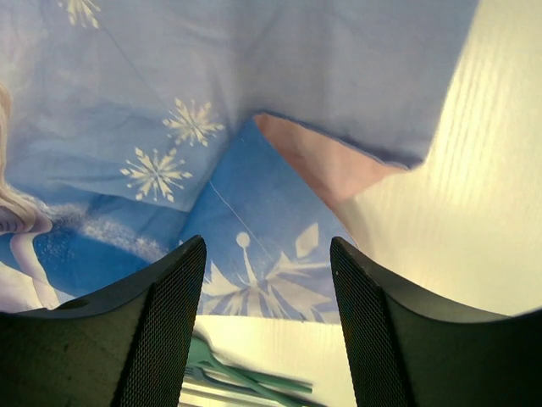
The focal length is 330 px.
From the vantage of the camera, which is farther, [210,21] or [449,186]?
[449,186]

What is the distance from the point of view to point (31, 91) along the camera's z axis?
0.736 ft

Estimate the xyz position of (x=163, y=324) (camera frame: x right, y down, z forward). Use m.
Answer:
(-0.030, 0.034, 0.093)

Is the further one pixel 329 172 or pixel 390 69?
pixel 329 172

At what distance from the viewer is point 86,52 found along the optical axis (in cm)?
20.0

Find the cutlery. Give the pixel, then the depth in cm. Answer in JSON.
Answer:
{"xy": [245, 380], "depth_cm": 32.7}

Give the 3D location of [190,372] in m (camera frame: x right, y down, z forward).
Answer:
(-0.087, 0.180, 0.349)

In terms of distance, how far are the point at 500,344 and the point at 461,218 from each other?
19.3 centimetres

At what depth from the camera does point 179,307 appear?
4.25 inches

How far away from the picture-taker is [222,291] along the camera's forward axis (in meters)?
0.240

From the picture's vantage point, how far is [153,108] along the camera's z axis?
0.200 m

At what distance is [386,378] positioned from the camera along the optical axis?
0.255 feet

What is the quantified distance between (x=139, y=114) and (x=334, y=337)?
0.762 feet

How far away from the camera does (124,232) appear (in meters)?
0.253

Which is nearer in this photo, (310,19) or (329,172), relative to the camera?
(310,19)

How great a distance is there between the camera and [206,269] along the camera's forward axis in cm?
22.7

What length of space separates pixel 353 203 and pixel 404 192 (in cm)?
3.3

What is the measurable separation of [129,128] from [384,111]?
15.5cm
